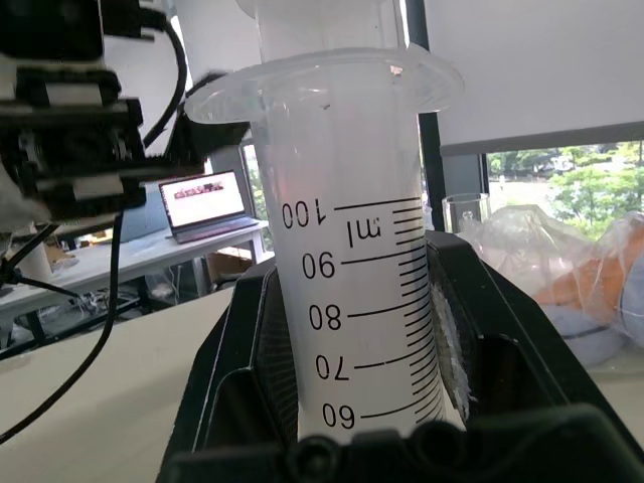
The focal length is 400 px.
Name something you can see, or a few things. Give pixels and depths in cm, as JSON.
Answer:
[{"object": "printed scale", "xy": [352, 303], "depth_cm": 7.5}]

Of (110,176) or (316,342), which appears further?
(110,176)

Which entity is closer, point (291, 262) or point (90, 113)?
point (291, 262)

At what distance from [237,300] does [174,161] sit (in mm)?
129

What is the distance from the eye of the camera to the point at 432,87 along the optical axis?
0.082m

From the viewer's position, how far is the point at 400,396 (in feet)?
0.261

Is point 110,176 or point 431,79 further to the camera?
point 110,176

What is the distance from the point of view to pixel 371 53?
7.1 centimetres

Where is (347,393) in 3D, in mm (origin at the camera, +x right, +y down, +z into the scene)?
(6, 30, 79)

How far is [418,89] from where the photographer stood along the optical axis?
80 mm

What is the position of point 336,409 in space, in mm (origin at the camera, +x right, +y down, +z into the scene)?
(4, 33, 79)

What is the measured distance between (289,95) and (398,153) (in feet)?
0.075

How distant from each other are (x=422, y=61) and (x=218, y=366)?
0.064 meters

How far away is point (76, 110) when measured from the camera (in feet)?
0.489

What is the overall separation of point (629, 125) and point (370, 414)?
827 millimetres

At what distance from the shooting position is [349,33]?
2.90 inches

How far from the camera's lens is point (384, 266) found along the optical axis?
0.243ft

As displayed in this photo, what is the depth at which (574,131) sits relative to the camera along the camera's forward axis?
0.746 meters
